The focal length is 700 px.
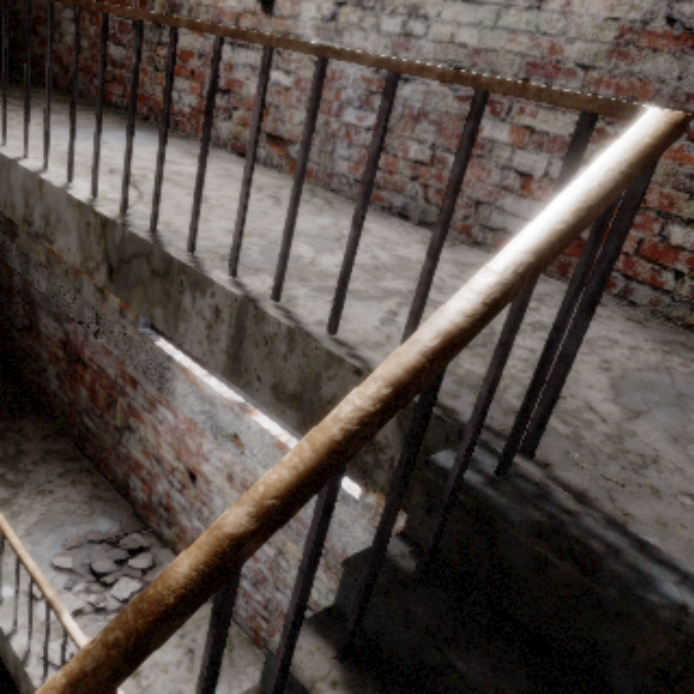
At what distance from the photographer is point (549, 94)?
1.63 metres

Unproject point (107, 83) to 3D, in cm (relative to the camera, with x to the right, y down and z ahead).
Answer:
(-199, -216, 552)

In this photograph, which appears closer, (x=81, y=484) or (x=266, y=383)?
(x=266, y=383)

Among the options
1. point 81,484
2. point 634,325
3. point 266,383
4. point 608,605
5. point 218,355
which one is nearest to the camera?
point 608,605

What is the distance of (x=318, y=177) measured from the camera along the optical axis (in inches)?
164

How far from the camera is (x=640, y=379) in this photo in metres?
2.43

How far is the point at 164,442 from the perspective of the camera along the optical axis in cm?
580

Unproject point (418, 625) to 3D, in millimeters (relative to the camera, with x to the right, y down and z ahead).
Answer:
(134, 575, 1466)

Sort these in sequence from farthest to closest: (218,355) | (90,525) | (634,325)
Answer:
(90,525), (634,325), (218,355)

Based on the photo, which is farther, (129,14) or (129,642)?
(129,14)

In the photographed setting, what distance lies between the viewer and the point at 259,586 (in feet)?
17.0

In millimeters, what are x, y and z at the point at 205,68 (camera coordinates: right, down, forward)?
(-990, -1886, 4688)

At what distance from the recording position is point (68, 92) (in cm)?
591

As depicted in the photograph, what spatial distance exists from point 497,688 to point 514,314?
0.71 meters

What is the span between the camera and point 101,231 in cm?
288

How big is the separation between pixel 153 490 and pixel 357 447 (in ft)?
17.7

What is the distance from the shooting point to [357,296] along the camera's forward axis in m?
2.57

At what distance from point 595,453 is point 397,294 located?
3.37 ft

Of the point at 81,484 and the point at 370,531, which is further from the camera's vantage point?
the point at 81,484

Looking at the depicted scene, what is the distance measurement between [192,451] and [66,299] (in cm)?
234

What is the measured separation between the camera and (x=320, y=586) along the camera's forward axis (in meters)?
4.72

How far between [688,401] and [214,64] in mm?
1858

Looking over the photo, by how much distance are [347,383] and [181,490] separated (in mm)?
4081
